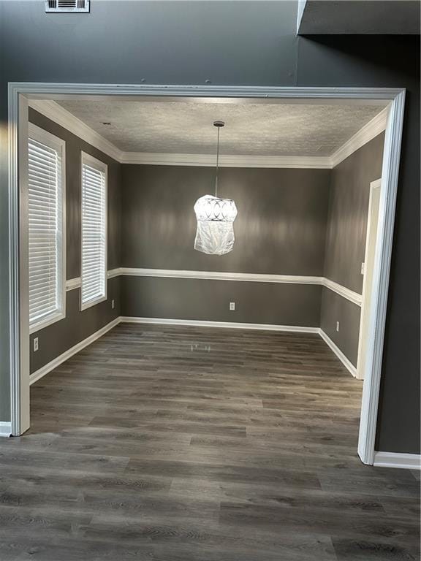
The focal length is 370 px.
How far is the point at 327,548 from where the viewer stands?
68.9 inches

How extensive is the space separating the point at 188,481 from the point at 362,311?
2.49 m

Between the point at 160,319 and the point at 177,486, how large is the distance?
3920mm

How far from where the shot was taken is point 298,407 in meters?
3.20

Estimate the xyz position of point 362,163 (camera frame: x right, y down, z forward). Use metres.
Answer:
(1.67, -1.29, 4.07)

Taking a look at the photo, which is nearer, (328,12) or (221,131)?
(328,12)

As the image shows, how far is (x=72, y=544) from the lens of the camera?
1.72m

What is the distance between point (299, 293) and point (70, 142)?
3797mm

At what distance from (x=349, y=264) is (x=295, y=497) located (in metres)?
3.00

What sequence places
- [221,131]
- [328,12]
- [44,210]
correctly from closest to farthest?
[328,12] < [44,210] < [221,131]

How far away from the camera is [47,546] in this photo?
1.71 metres

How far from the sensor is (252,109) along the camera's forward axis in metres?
3.47

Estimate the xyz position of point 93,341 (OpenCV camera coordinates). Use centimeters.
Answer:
(-153, 80, 488)

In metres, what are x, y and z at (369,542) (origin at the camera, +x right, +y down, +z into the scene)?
(0.77, 1.27, 1.80)

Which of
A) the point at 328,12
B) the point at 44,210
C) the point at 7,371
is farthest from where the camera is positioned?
the point at 44,210

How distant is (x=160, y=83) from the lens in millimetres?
2244

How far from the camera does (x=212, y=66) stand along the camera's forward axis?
2215 mm

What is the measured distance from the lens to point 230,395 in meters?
3.40

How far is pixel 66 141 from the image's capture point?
3.95m

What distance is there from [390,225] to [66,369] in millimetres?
3310

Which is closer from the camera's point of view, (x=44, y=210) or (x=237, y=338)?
(x=44, y=210)

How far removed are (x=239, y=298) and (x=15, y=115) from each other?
4.12 m

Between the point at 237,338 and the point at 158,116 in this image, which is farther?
the point at 237,338
